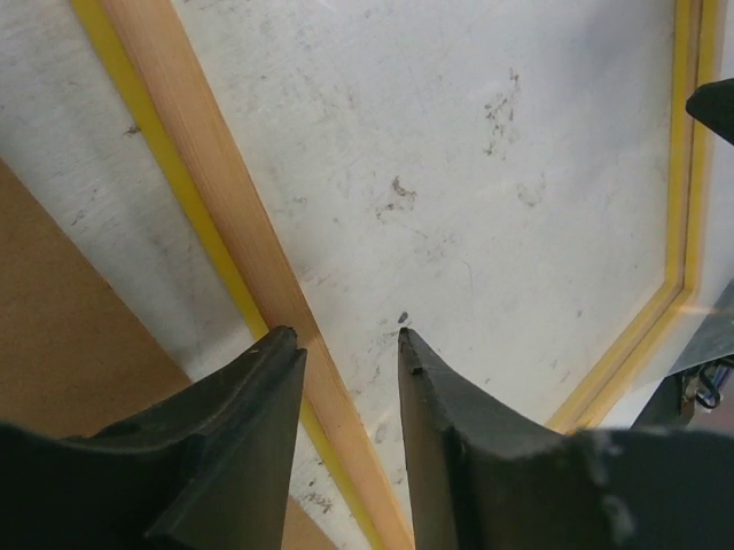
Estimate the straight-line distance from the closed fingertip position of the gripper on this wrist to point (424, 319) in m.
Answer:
0.08

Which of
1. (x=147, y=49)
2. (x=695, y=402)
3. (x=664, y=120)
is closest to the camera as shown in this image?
(x=147, y=49)

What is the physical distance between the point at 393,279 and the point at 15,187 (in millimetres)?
132

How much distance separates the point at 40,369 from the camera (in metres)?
0.12

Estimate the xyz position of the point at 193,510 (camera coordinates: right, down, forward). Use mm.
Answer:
(-22, 30, 62)

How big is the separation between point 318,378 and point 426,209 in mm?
81

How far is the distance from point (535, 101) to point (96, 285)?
0.661ft

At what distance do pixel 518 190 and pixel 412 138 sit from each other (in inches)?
3.12

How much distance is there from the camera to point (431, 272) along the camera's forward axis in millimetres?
218

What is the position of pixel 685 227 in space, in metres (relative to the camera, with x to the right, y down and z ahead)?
(0.241, -0.036, 0.375)

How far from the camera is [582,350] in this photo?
0.34 m

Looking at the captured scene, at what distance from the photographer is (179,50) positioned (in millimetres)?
122

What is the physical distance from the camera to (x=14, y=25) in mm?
107

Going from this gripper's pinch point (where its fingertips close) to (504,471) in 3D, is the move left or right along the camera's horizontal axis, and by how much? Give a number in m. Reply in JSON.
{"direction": "right", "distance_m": 0.019}

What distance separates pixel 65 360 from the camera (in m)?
0.13

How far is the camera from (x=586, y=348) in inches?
13.49

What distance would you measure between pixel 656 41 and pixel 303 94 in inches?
9.82

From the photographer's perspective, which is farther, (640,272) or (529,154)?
(640,272)

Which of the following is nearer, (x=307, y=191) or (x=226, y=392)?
(x=226, y=392)

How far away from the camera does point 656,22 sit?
0.29m

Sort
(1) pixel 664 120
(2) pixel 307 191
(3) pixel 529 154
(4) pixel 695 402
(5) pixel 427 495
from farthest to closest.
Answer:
(4) pixel 695 402 > (1) pixel 664 120 > (3) pixel 529 154 > (2) pixel 307 191 > (5) pixel 427 495

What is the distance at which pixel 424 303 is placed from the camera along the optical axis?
220 mm

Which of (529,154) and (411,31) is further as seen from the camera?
(529,154)

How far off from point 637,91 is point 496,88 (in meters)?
0.14

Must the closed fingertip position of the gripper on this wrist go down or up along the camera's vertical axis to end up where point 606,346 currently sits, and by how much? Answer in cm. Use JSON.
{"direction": "down", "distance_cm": 3.4}

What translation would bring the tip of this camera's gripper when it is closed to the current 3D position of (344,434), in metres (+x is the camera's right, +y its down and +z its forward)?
(-0.002, 0.046, 0.051)

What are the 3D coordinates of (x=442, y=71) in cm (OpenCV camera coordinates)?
(2.9, -7.8, 19.1)
